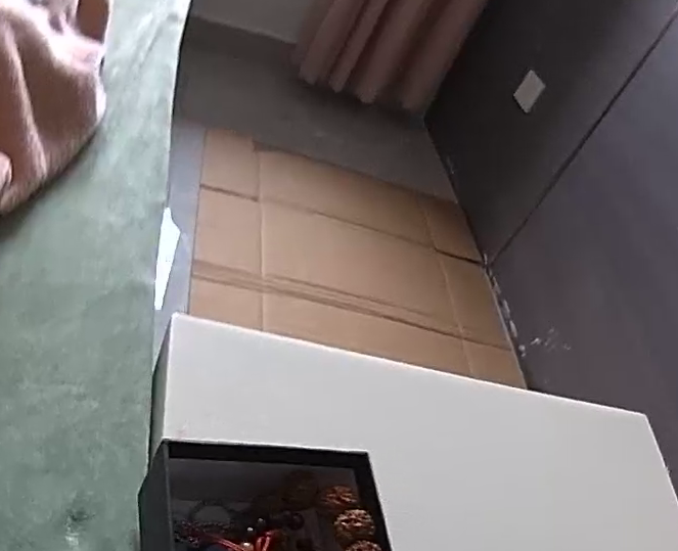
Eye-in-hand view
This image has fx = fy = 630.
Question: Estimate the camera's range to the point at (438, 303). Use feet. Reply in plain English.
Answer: Its depth is about 4.3 feet.

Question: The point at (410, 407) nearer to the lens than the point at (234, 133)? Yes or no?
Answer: yes

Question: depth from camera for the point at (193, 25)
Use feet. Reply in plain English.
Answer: It's about 5.5 feet away.

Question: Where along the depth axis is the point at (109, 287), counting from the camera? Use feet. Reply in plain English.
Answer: 1.3 feet or so.

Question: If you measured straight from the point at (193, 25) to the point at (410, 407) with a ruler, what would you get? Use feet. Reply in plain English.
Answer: ~5.1 feet

